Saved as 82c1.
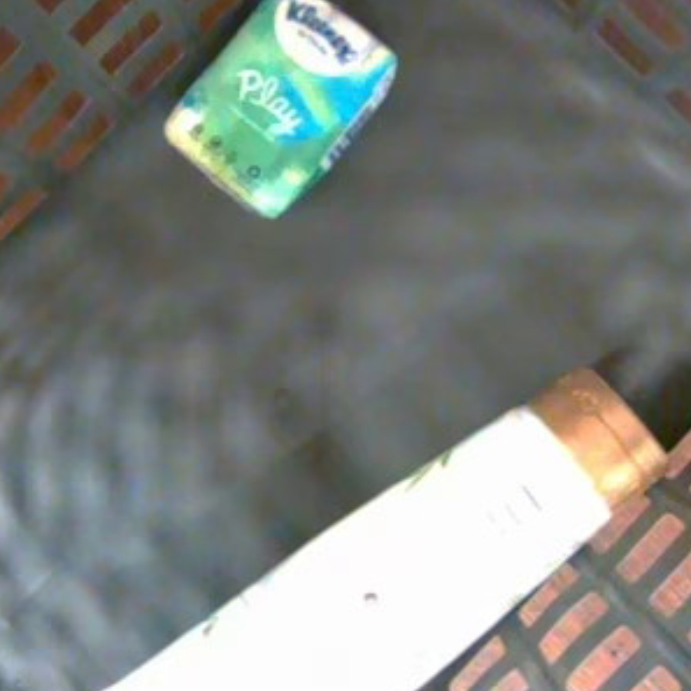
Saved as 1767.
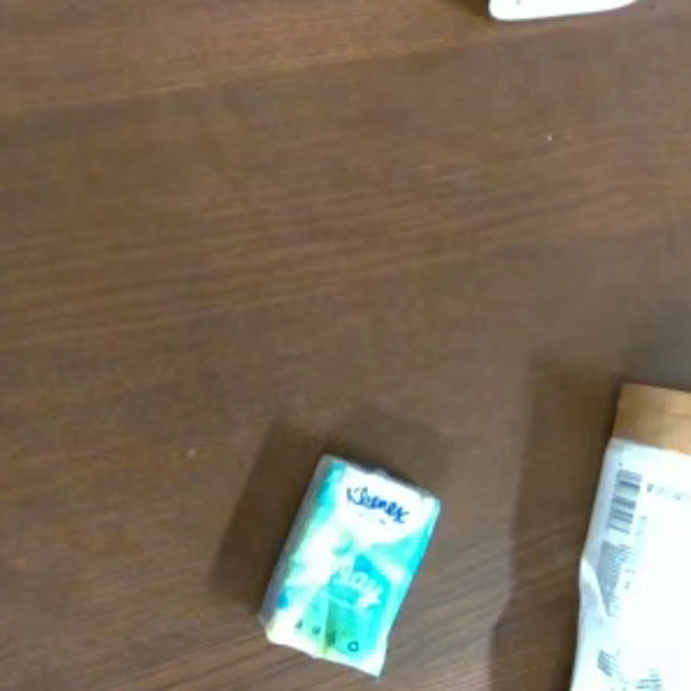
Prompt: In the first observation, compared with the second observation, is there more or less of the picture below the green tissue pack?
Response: More

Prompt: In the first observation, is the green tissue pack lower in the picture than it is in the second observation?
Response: No

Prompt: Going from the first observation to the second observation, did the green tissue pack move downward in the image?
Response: Yes

